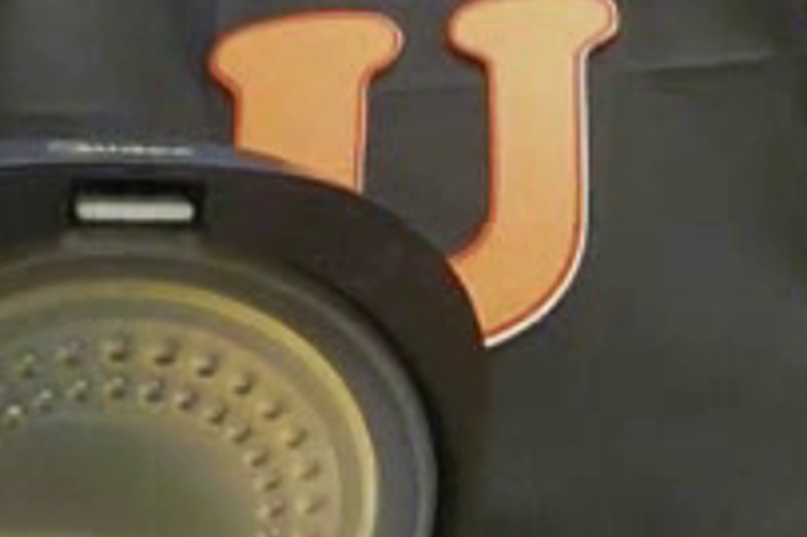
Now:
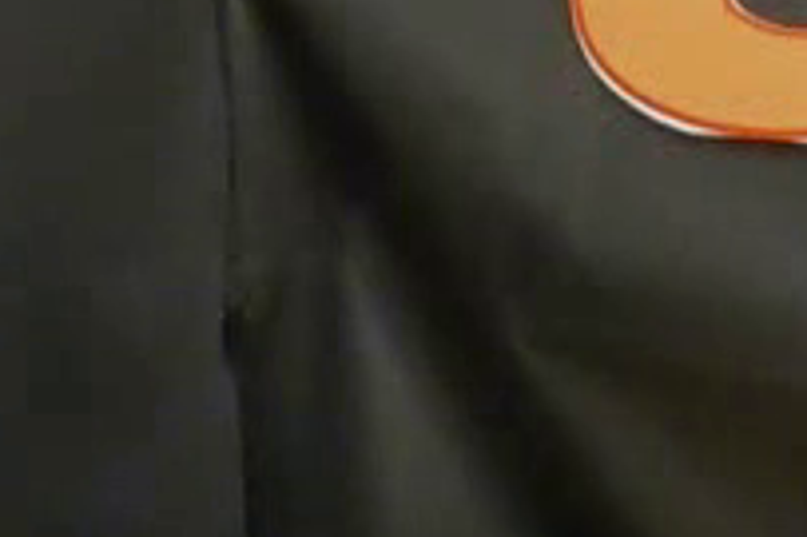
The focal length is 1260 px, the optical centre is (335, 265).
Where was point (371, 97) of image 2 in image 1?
hidden
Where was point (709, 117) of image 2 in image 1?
hidden
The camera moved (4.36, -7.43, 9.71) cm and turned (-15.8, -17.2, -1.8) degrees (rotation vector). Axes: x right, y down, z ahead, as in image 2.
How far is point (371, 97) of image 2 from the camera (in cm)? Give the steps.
Same point in image 1: hidden, so can't triangulate
Depth by eye ≈ 84.6 cm
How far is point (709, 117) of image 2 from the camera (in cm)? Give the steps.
Same point in image 1: hidden, so can't triangulate
Depth by eye ≈ 71.2 cm
